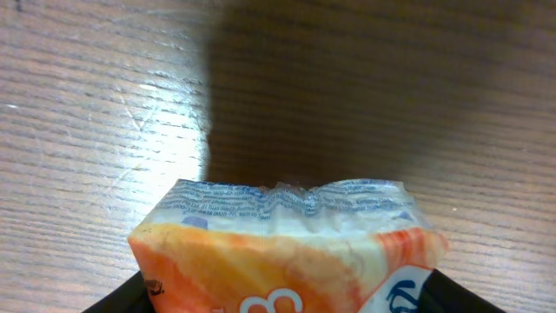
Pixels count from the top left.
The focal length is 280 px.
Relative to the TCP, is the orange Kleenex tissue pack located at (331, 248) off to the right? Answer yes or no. Yes
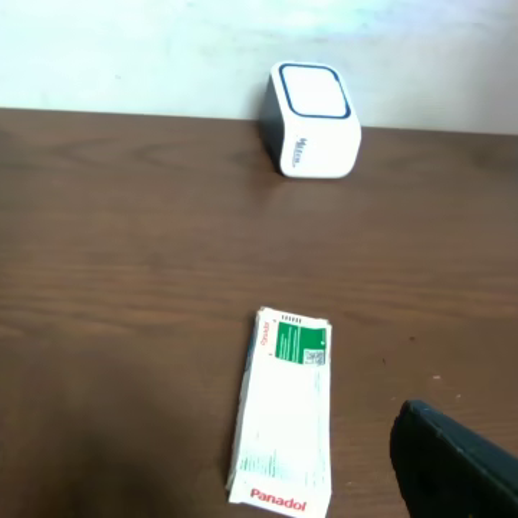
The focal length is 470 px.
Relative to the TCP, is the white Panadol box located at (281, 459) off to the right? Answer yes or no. Yes
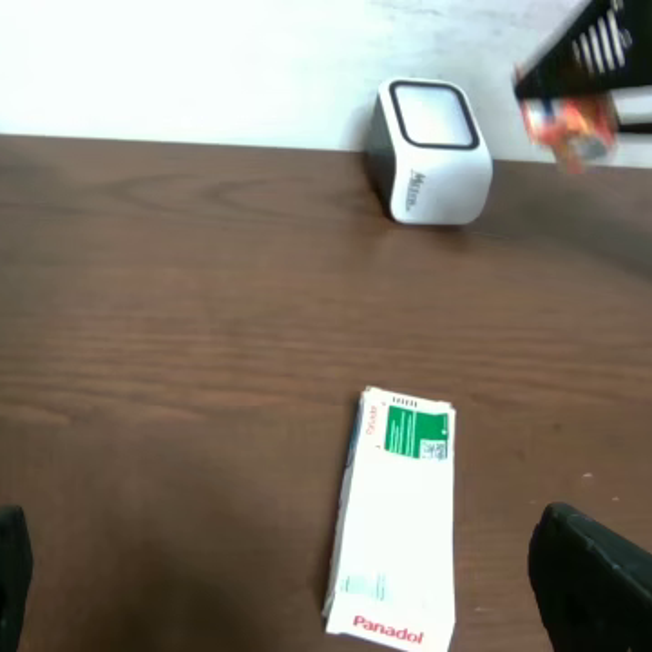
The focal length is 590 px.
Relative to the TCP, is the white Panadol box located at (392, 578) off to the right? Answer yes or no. Yes
